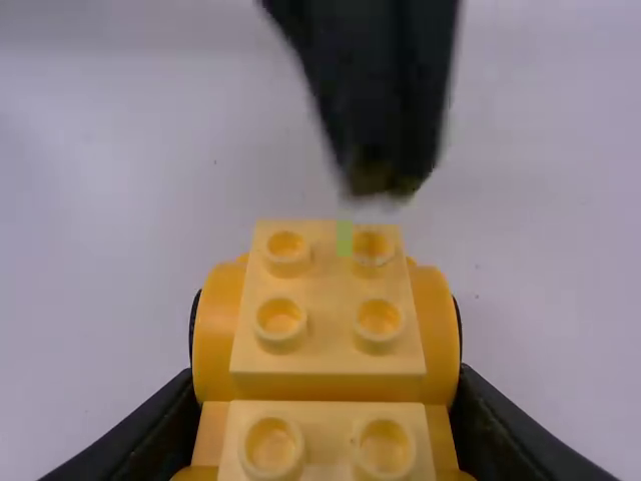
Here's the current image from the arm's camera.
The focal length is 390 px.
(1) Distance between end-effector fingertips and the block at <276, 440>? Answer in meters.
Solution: 0.038
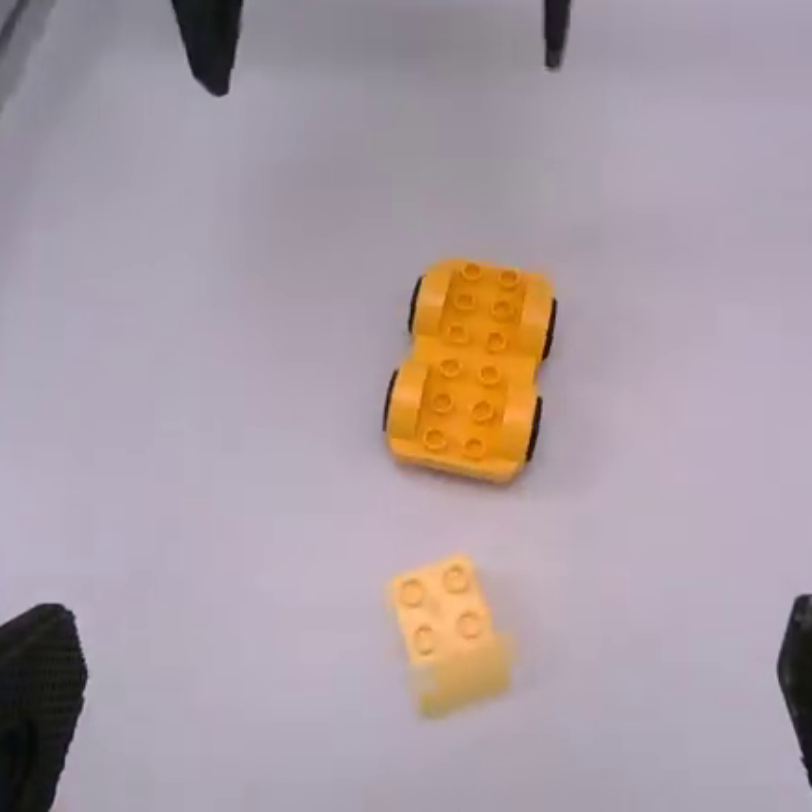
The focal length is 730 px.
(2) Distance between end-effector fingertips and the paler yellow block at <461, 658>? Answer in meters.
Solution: 0.168
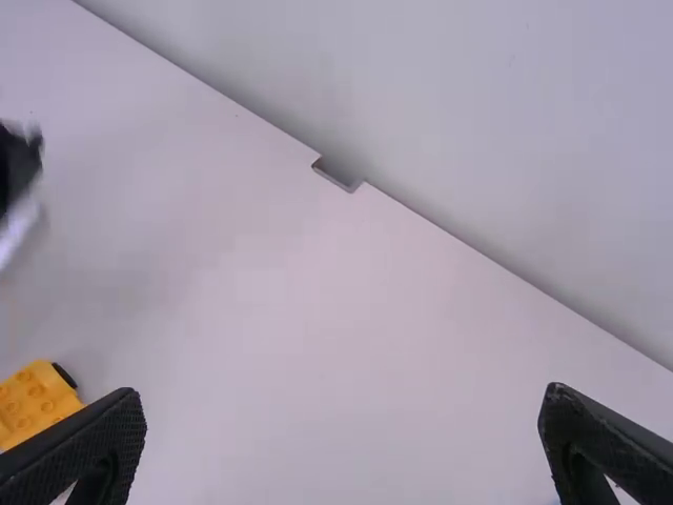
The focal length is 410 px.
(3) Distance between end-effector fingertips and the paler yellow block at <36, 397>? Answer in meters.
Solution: 0.324
